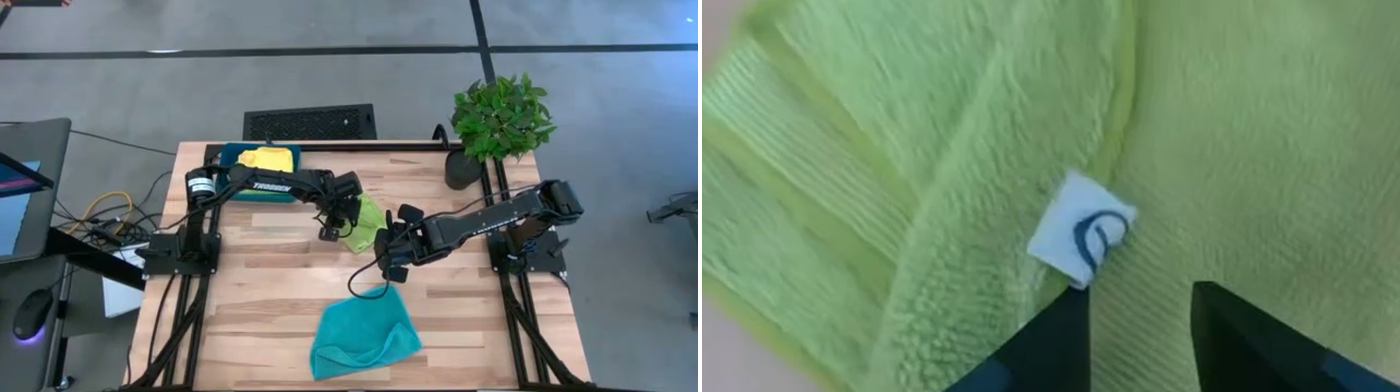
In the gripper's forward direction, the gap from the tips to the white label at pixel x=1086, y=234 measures 1.5 cm.
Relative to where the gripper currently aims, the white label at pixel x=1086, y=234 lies 1.0 cm left and 1.0 cm up.
